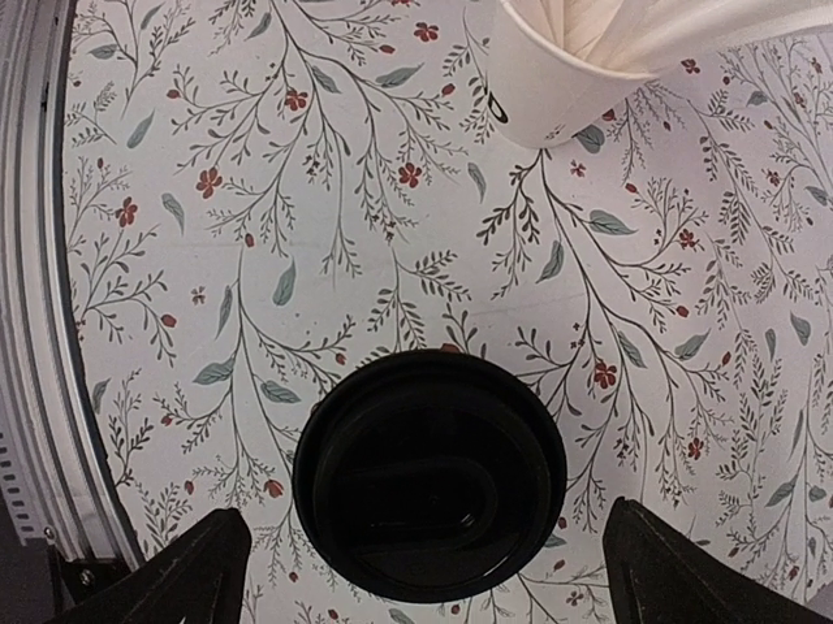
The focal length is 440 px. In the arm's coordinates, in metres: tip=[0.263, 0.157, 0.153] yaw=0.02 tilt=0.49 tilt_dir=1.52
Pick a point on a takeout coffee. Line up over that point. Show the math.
Takeout coffee: at (430, 468)
Spot straight below the gripper: (420, 494)
Gap right in the picture ≈ 0.003 m
Gap up in the picture ≈ 0.008 m
Picture right, in the arm's axes = (cos(yaw), sin(yaw)) = (cos(0.02), sin(0.02)) = (1.000, 0.020)
Picture up, in the arm's axes = (-sin(yaw), cos(yaw)) = (-0.020, 1.000)
Move = gap right · picture right + gap up · picture up = 0.003 · (1.000, 0.020) + 0.008 · (-0.020, 1.000) = (0.003, 0.008) m
New position = tip + move = (0.263, 0.157) + (0.003, 0.008) = (0.266, 0.165) m
Length of the move = √(0.003² + 0.008²) = 0.009 m
Lined up already (within 0.02 m)? 0.009 < 0.02, so yes
